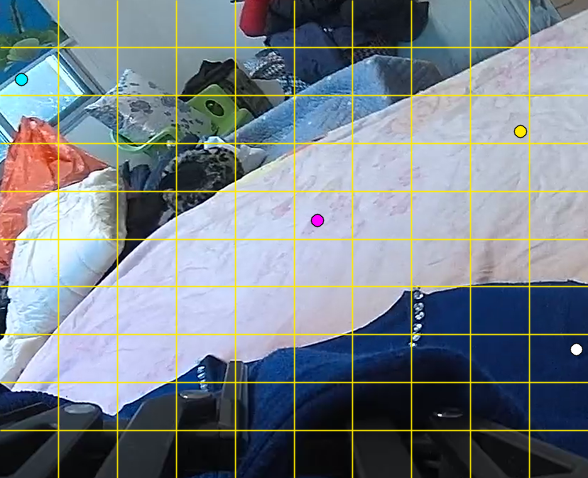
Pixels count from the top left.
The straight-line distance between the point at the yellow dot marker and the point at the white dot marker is 23.5 cm.
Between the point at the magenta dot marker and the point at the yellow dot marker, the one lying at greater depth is the point at the magenta dot marker.
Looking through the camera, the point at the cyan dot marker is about 238.9 cm away.
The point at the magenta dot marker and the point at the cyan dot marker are 248.9 cm apart.
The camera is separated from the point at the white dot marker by 21.0 cm.
